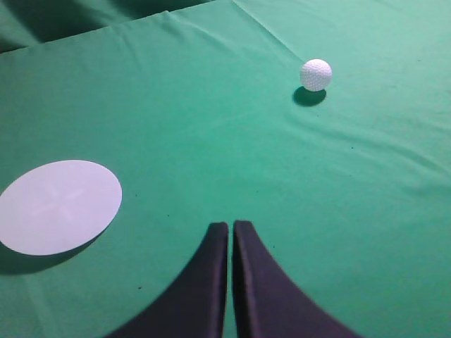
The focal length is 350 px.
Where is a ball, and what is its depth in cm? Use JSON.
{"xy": [315, 70], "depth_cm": 43.3}
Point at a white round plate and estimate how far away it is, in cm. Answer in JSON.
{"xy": [57, 207], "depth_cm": 34.8}
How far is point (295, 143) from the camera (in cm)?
39.5
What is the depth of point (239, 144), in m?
0.402
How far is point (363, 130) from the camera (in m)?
0.401
